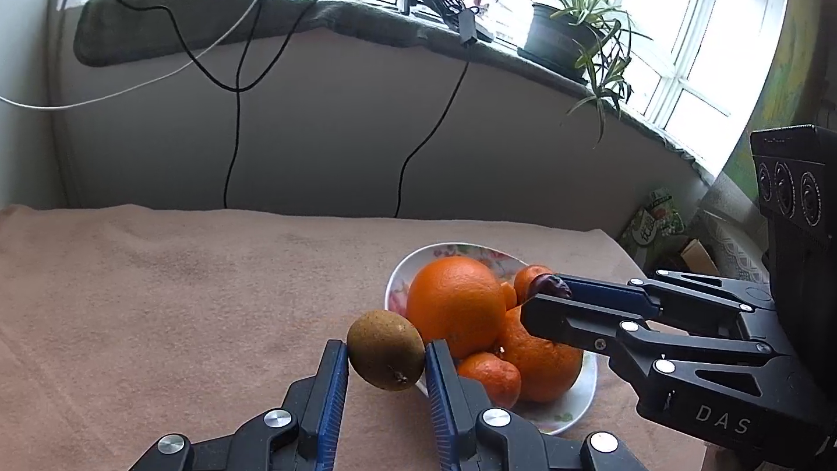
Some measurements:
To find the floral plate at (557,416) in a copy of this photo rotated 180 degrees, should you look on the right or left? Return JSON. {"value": "left"}
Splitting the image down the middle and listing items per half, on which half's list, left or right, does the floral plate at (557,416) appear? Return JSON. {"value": "right"}
